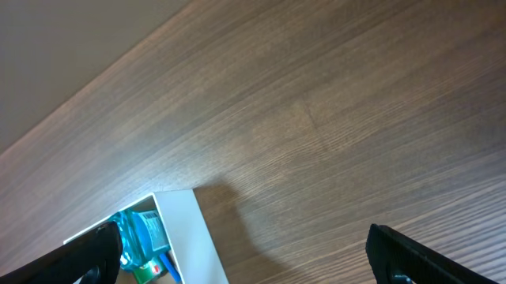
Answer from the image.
fingertip-to-blue bottle lateral offset:
5.6 inches to the left
depth reading for the blue bottle:
13.4 inches
